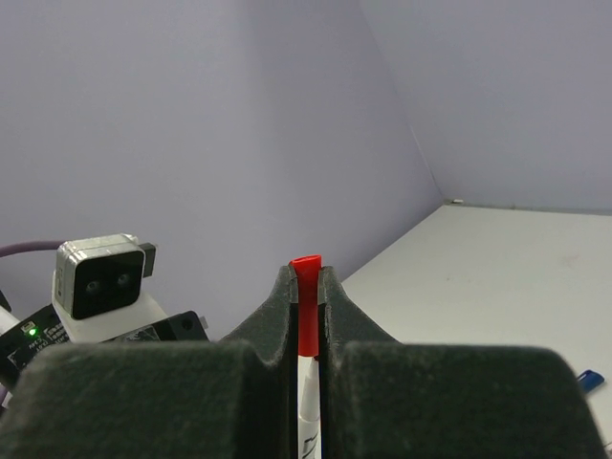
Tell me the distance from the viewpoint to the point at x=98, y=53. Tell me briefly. Around 62.8 centimetres.
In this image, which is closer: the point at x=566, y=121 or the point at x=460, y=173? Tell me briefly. Pretty sure it's the point at x=566, y=121.
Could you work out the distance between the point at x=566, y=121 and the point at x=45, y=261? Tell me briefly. Straight line: 87.5 centimetres.
